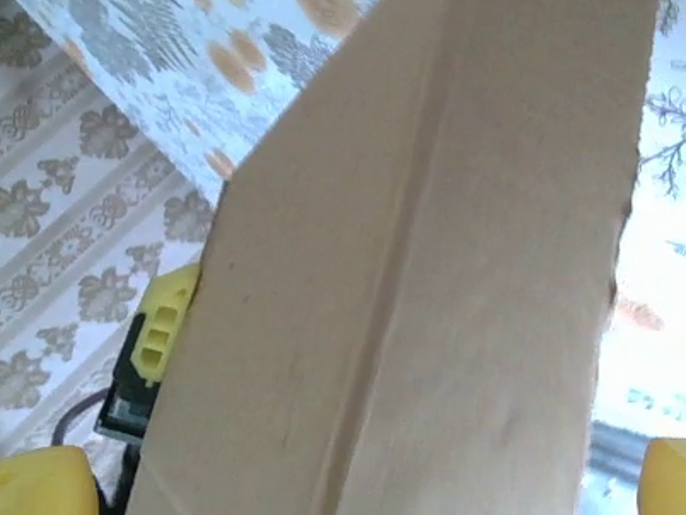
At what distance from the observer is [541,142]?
0.114 meters

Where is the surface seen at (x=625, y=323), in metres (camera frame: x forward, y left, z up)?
(0.314, -0.134, -0.031)

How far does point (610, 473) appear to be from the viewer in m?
0.490

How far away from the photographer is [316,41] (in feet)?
1.031

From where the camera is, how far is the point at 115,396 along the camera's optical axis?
0.363 meters

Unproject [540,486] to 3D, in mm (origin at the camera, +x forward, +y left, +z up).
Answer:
(107, -31, -36)

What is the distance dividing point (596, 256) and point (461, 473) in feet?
0.148

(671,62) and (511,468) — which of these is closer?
(511,468)

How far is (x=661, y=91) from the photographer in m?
0.193

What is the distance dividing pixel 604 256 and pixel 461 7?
0.166 ft

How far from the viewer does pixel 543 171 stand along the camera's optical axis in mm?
113

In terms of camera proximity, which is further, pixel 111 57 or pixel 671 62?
pixel 111 57

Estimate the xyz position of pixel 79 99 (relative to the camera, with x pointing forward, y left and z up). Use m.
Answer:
(0.786, 0.313, 0.188)

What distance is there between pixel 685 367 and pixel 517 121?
0.244 m

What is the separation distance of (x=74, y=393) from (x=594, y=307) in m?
0.775

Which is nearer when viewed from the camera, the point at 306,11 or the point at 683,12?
the point at 683,12

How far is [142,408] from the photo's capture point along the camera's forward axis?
1.197 feet

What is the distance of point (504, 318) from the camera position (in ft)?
0.350

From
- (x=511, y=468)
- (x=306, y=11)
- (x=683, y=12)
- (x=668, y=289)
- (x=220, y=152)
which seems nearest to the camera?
(x=511, y=468)

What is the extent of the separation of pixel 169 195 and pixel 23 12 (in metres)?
0.268

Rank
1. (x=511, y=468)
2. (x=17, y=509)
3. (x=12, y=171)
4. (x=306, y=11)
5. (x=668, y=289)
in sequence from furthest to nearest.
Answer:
1. (x=12, y=171)
2. (x=306, y=11)
3. (x=668, y=289)
4. (x=511, y=468)
5. (x=17, y=509)

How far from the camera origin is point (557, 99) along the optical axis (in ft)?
0.383

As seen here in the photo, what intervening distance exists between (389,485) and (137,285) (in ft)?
2.502
